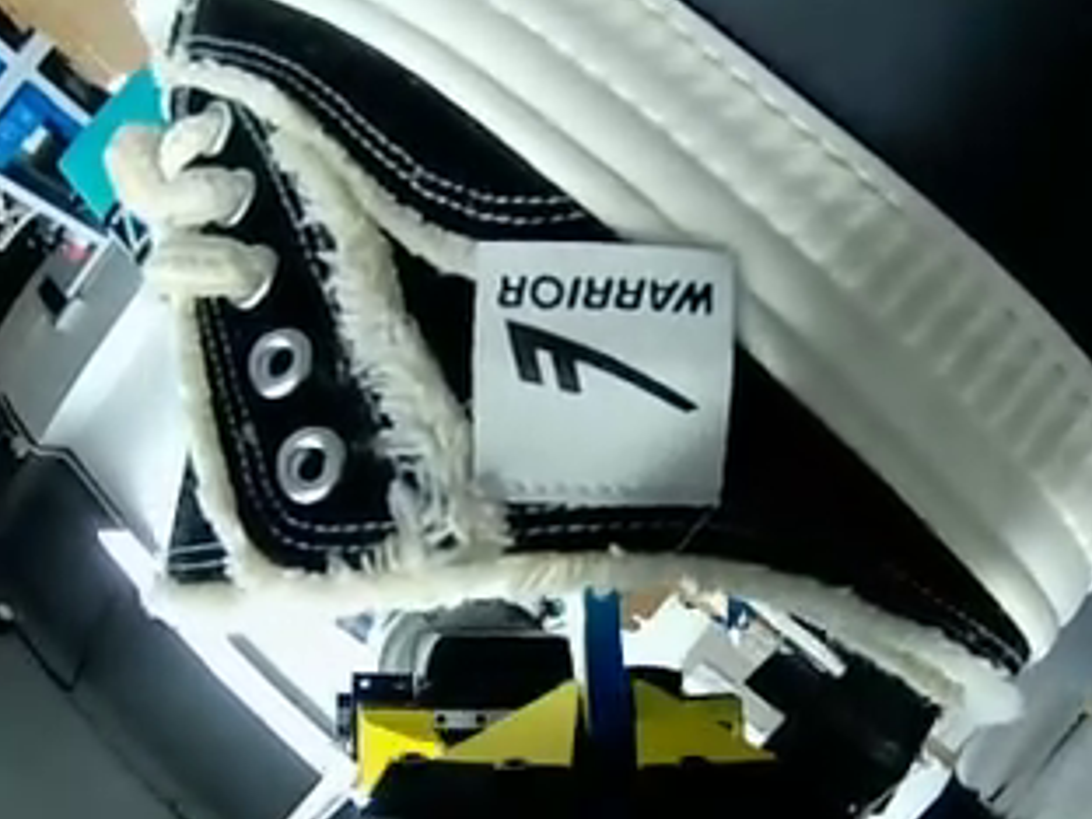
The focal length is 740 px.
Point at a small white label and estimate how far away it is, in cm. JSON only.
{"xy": [603, 341], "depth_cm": 9.7}
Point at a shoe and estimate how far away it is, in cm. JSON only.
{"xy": [425, 85], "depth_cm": 10.2}
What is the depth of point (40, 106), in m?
2.017
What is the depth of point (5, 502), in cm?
283.8
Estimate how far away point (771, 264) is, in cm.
9.6
